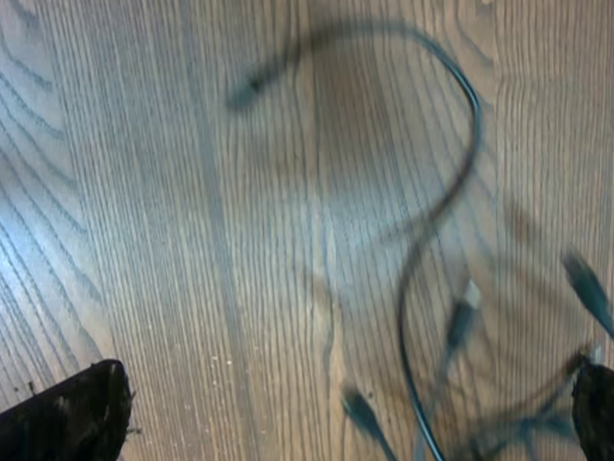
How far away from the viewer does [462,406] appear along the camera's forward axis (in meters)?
0.36

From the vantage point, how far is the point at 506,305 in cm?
33.8

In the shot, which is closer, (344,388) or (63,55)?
(63,55)

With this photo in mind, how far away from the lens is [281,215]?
12.58 inches

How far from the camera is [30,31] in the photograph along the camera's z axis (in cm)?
29.3

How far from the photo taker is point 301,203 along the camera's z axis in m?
0.32

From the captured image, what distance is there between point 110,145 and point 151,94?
42 mm

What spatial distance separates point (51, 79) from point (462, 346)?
33.8cm

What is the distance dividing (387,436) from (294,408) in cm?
8.0

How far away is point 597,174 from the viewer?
314mm

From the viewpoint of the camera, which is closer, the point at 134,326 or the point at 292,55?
the point at 292,55

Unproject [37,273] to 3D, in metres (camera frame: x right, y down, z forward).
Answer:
(-0.181, 0.029, 0.329)

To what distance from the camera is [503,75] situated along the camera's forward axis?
0.977ft

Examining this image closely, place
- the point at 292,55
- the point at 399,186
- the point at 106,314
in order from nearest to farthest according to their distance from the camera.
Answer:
the point at 292,55 → the point at 399,186 → the point at 106,314

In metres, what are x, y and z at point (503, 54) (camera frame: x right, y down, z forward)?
(0.133, -0.120, 0.295)

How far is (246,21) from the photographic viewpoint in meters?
0.29

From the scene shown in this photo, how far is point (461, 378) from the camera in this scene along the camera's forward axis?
0.35 meters

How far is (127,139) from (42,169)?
0.189 feet

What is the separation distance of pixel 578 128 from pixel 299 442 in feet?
1.04

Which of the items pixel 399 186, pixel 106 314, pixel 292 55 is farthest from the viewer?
pixel 106 314

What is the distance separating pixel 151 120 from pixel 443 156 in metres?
0.20

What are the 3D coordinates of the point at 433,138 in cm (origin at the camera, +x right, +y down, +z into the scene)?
(8.8, -6.4, 30.8)

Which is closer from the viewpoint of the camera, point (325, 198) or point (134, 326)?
point (325, 198)
